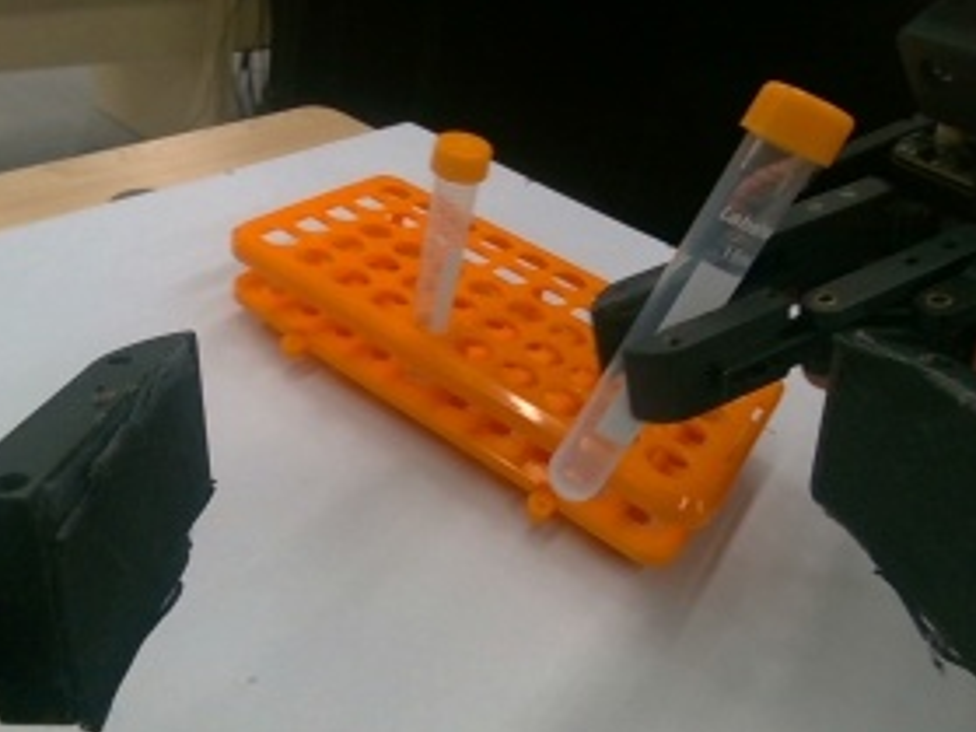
**Question:** Estimate the distance between the camera and the orange-capped tube at pixel [463, 152]. In millimetres, please.
**Answer:** 271 mm

**Question:** Estimate the distance between the camera and the orange cap at pixel [792, 120]. In millimetres, please.
**Answer:** 159 mm

**Question:** Report the longest visible dimension of the orange cap at pixel [792, 120]. In millimetres, please.
**Answer:** 20 mm

